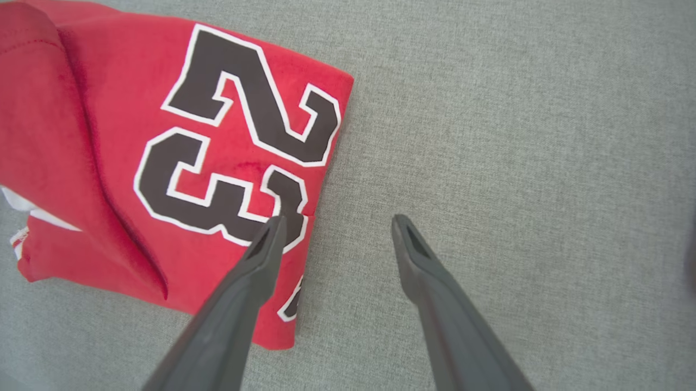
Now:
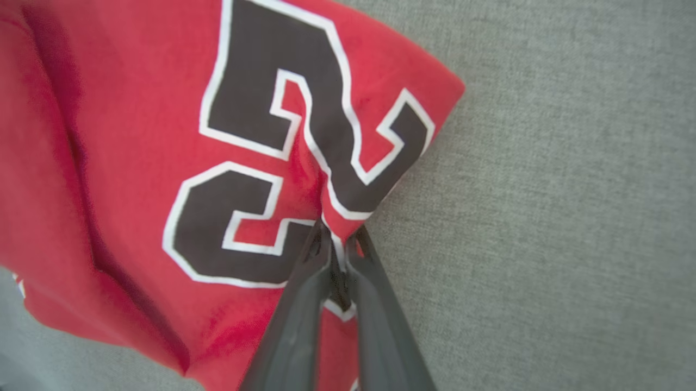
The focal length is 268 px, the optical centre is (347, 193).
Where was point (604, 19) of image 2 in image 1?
[448, 68]
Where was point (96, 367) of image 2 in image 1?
[74, 324]
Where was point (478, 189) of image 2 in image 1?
[375, 163]
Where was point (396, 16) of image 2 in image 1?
[329, 62]
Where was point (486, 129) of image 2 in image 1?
[380, 128]
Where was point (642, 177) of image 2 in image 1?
[469, 156]
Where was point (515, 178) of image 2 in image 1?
[396, 157]
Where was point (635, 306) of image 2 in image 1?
[470, 233]
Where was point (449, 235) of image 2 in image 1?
[358, 192]
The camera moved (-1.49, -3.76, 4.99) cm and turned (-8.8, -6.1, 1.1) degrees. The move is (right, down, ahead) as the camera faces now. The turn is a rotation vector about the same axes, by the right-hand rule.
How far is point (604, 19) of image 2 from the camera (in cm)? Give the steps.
In image 1: (448, 68)
Lens distortion: too large to triangulate
Depth ≈ 8.6 cm
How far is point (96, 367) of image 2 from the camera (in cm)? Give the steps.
In image 1: (74, 324)
Lens distortion: too large to triangulate
Depth ≈ 14.2 cm
